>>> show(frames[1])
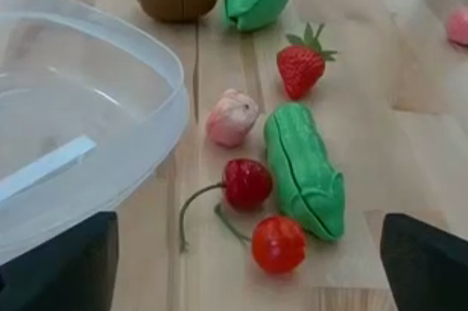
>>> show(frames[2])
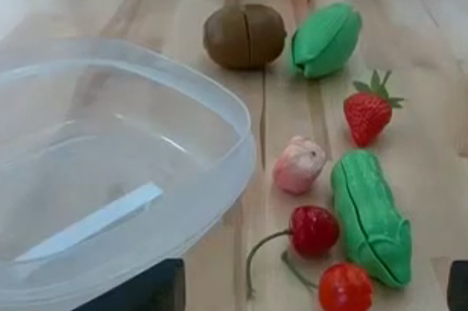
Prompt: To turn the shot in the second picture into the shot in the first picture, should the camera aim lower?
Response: yes

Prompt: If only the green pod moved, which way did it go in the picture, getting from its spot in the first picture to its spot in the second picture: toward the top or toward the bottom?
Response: toward the bottom

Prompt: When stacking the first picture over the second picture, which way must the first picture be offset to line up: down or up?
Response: down

